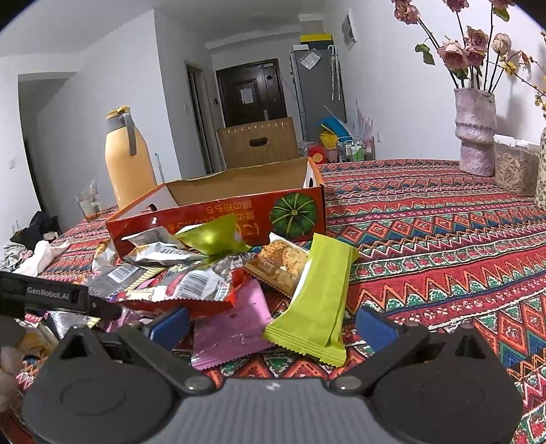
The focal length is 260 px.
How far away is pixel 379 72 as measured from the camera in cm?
144.5

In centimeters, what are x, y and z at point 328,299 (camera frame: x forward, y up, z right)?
(17.7, -5.6, 4.0)

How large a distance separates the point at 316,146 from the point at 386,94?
2.283 feet

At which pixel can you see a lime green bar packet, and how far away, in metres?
(317, 305), 0.171 metres

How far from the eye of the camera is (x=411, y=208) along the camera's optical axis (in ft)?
1.203

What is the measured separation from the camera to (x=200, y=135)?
359.0 centimetres

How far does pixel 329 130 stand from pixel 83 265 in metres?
2.690

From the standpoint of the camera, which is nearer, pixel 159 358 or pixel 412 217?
pixel 159 358

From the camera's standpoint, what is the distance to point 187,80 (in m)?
3.065

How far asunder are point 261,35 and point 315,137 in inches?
99.72

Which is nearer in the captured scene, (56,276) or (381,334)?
(381,334)

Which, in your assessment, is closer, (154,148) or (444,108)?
(444,108)

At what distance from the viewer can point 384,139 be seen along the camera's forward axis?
5.483 ft

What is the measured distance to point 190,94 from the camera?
10.810 ft

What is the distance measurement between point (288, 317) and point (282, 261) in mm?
72

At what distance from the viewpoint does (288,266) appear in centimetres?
22.7

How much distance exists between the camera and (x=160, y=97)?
2.447 metres

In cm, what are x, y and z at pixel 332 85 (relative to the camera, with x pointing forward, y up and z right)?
(270.4, 165.0, 70.6)
